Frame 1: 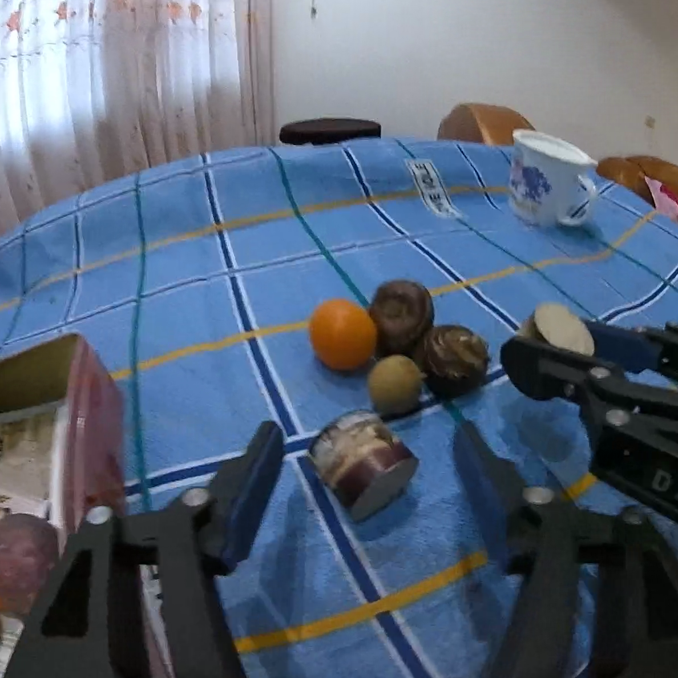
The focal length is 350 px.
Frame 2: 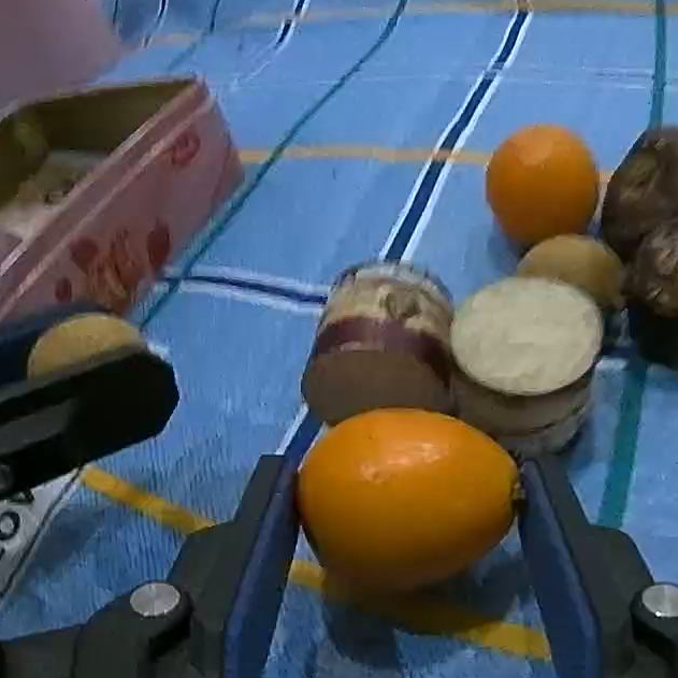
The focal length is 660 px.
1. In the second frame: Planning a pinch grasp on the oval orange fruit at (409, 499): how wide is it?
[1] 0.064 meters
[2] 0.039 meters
2
